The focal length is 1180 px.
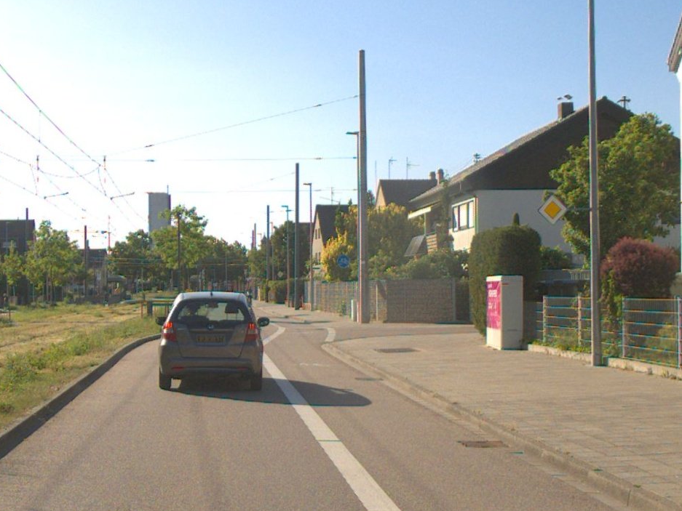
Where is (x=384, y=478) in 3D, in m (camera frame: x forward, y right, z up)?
(10.40, 0.38, -1.88)

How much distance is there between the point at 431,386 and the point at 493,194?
125 feet

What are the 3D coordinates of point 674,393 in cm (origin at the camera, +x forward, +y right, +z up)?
(1626, 447, -178)

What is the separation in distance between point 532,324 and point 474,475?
57.5 feet

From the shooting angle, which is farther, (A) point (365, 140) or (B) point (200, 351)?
(A) point (365, 140)

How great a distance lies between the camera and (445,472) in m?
10.8

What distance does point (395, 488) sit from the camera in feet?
32.2

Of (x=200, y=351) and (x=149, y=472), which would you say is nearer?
(x=149, y=472)

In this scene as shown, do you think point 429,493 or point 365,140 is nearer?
point 429,493

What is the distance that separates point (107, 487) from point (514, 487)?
11.3 ft

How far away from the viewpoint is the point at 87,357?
25514 mm

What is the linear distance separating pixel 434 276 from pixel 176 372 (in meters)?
35.6

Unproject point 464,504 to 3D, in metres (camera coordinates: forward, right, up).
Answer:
(9.19, 0.95, -1.85)

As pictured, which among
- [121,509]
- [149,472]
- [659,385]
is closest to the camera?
[121,509]

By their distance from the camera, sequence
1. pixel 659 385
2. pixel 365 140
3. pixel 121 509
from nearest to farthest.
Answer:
1. pixel 121 509
2. pixel 659 385
3. pixel 365 140

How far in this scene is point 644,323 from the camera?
2165cm

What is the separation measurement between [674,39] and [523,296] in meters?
8.91

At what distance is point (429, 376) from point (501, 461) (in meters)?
9.49

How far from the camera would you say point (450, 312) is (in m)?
51.7

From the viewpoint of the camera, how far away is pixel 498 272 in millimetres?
29480

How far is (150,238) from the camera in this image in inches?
2622

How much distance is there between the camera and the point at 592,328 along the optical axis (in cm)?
2332

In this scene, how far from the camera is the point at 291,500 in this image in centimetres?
916
